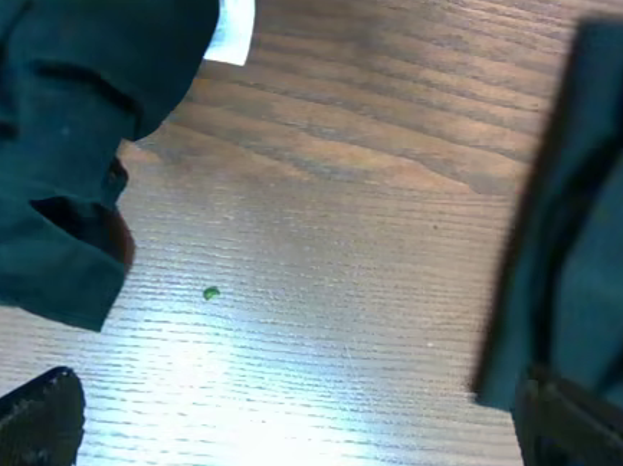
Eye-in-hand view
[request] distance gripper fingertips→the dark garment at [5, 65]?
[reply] Around 17.8 cm to the dark garment at [5, 65].
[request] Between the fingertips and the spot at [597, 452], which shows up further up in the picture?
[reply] In the picture, the fingertips appear further up.
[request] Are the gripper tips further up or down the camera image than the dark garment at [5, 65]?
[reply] The gripper tips are further down in the camera image.
